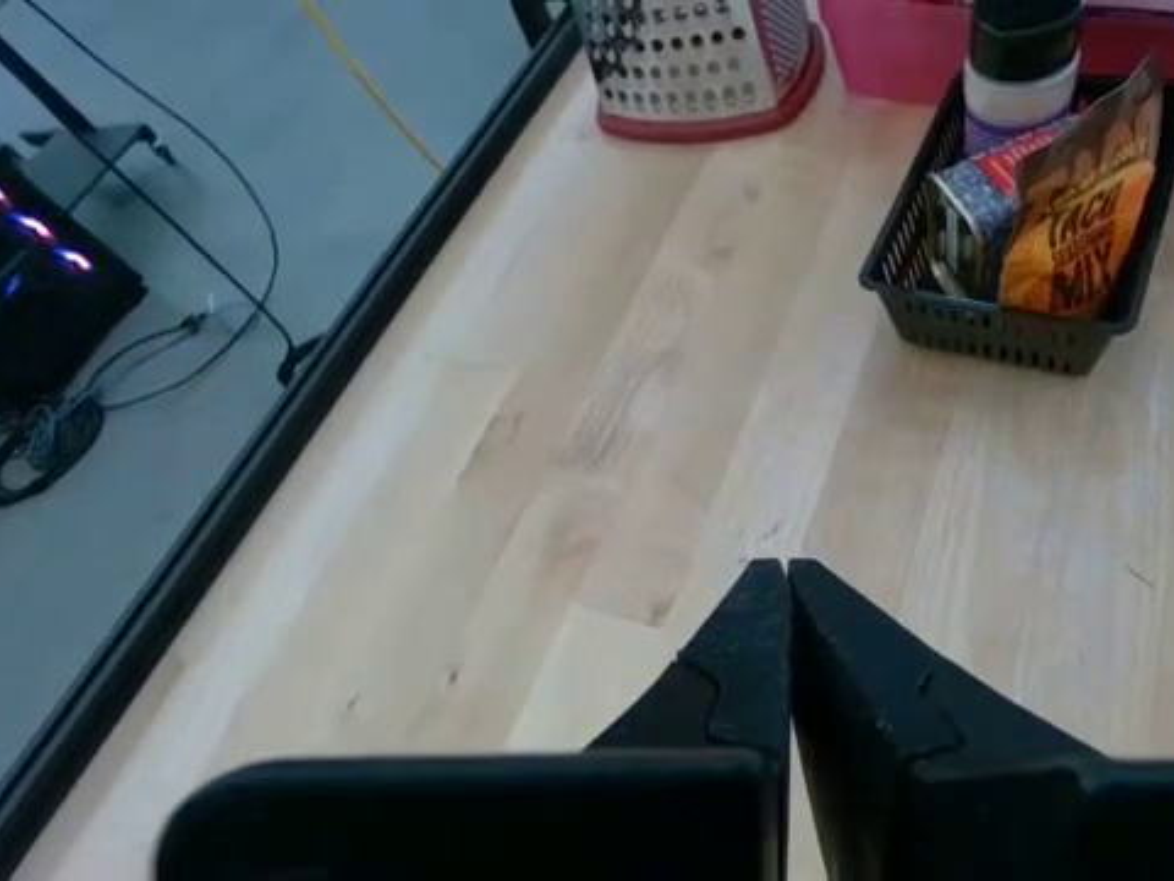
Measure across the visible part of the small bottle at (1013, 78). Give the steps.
Physical span ≈ 4.5 cm
Edges: (964, 78), (1074, 78)
Span in the image = 1074 − 964 = 110 px
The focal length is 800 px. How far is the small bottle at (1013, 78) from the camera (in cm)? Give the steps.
Depth = focal length × physical span ÷ span in the image = 800 × 4.5 ÷ 110 = 32.7 cm
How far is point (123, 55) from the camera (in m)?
3.008
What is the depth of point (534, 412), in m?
0.426
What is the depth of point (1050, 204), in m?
0.286
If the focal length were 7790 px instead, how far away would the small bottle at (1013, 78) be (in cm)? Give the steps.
Depth = focal length × physical span ÷ span in the image = 7790 × 4.5 ÷ 110 = 318.7 cm
